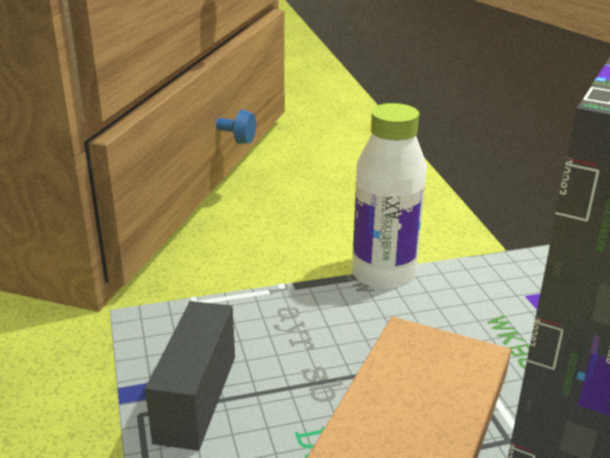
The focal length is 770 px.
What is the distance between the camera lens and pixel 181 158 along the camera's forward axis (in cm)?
56.0

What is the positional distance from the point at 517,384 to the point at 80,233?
279mm

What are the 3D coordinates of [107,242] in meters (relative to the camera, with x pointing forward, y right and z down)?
(0.495, -0.127, 0.008)

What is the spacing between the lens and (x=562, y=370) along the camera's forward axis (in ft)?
0.958

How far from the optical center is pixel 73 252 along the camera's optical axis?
486 millimetres

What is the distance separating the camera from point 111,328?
1.610 ft

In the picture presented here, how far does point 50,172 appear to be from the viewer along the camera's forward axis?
460 millimetres

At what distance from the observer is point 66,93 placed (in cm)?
43.0

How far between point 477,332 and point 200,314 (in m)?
0.178

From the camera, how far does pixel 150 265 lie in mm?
554

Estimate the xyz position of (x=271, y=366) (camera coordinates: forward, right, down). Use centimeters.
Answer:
(46.0, -2.0, 8.2)

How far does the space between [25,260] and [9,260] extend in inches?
0.53

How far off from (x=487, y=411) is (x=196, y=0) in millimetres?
339

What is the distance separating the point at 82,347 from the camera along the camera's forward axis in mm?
474

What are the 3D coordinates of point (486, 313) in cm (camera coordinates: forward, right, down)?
(50.8, 11.9, 5.5)

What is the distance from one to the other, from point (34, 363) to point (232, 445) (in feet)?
0.460

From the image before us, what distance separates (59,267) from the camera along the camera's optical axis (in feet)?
1.629

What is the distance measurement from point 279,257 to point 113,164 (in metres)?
0.150
